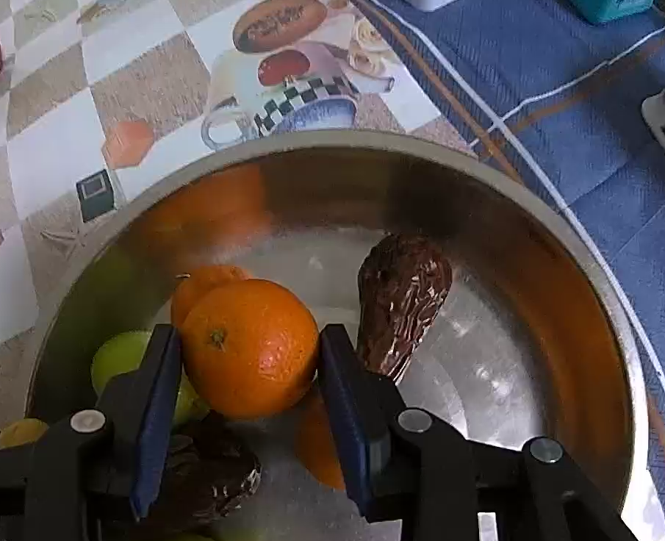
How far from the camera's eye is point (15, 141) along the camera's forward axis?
0.712 ft

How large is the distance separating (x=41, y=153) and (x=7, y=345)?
0.11 m

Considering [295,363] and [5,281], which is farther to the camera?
[5,281]

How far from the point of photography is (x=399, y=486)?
7.4 cm

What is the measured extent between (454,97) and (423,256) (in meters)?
0.09

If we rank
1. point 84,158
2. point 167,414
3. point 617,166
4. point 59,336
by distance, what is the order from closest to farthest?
point 167,414 → point 59,336 → point 617,166 → point 84,158

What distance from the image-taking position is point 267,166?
6.63 inches

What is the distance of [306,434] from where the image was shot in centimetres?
14.2

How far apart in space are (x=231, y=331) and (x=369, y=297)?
57 millimetres

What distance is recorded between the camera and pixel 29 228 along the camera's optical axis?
0.20 meters

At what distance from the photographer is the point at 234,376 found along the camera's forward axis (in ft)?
0.35

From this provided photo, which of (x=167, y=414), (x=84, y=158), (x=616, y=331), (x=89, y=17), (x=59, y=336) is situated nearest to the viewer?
(x=167, y=414)

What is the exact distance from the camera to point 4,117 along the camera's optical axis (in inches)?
8.97

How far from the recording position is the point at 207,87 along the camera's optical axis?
21.1 centimetres

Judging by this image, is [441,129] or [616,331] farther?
[441,129]

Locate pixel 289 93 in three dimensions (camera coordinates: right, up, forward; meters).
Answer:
(-0.019, 0.085, 0.205)

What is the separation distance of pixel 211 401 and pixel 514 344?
113mm

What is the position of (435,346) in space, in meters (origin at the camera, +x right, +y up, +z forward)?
(0.040, -0.029, 0.169)

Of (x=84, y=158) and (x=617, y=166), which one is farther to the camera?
(x=84, y=158)

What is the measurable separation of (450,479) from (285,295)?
67 mm

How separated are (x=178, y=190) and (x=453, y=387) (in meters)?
0.13

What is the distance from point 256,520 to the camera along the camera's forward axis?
15.5cm

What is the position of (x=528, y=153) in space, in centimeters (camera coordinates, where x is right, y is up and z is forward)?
(8.8, 4.8, 18.1)
